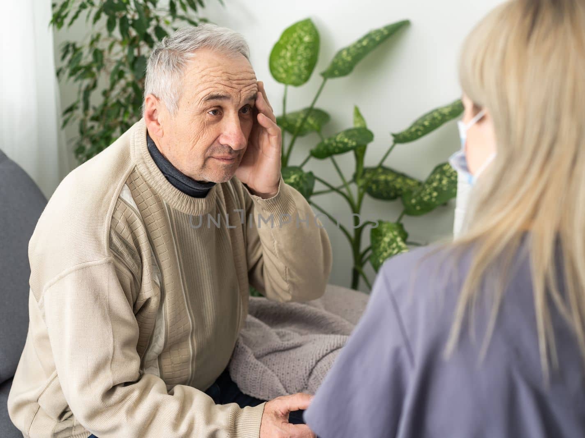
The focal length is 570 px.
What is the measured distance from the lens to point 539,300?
623mm

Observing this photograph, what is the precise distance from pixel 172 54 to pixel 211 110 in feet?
0.43

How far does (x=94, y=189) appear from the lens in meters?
1.11

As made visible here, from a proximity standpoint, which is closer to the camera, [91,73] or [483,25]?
[483,25]

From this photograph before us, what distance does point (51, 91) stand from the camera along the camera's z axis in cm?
207

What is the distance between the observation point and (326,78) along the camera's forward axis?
2157 mm

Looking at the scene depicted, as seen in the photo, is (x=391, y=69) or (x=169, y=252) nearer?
(x=169, y=252)

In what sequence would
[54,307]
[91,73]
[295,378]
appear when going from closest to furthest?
[54,307] → [295,378] → [91,73]

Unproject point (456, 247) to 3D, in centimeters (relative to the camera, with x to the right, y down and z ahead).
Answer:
(19, 3, 67)

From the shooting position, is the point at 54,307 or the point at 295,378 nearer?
the point at 54,307

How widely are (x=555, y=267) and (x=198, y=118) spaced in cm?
73

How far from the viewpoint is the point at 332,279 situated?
2.72m

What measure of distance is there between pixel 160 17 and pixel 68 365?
1672 millimetres

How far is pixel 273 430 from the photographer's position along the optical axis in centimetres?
107

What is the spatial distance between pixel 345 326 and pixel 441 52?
1.14 metres

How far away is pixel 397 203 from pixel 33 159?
4.76 ft

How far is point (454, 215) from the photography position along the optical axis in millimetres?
2375

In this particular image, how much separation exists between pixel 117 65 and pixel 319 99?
835 millimetres

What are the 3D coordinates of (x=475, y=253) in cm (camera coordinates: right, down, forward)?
(21, 4, 65)

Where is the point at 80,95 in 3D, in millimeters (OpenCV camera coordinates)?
(-923, -538, 2470)

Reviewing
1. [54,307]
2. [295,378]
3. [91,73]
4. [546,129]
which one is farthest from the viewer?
[91,73]

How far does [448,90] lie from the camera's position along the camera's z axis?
218 centimetres

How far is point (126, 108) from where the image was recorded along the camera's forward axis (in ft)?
7.31
